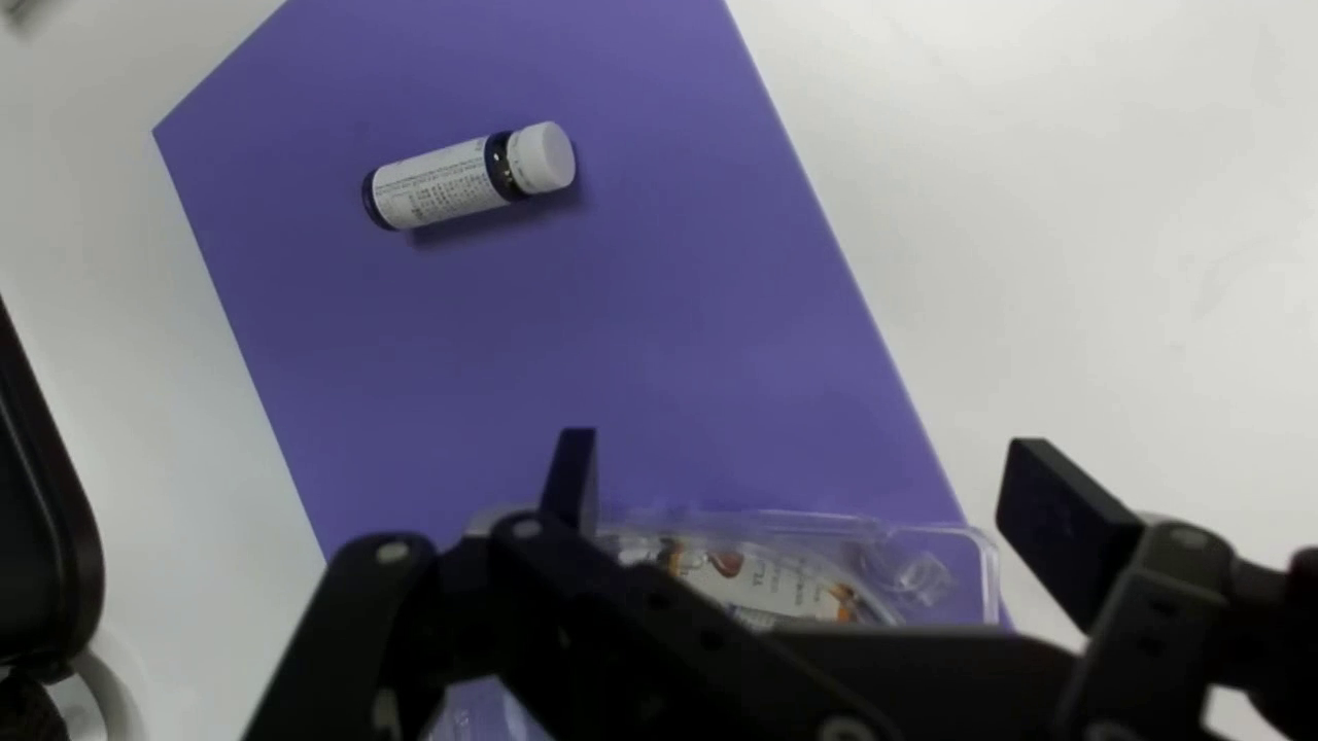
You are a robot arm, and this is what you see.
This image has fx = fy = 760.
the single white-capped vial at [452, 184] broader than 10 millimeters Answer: yes
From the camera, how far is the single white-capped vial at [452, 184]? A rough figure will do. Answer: 0.26 meters
